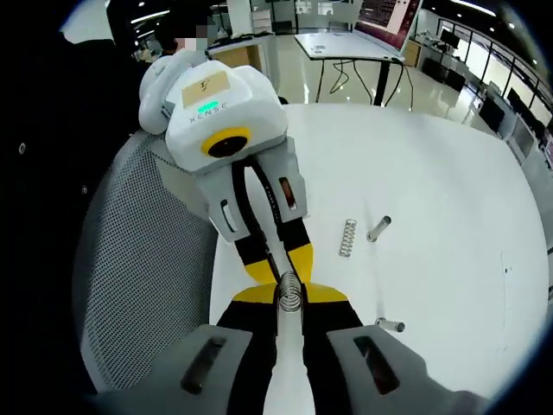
pixel [424, 273] → the pin seen at [378, 229] length (mm) ... 116
viewer distance to the pin seen at [378, 229] (mm) ... 203
pixel [389, 228] depth from viewpoint (mm) ... 243
pixel [140, 156] range from camera (mm) ... 188
distance from camera to pixel [288, 47] (mm) ... 1979
pixel [360, 105] depth value (mm) ... 414
deeper of pixel [327, 209] and pixel [295, 205] ... pixel [327, 209]
pixel [424, 273] depth (mm) ... 197
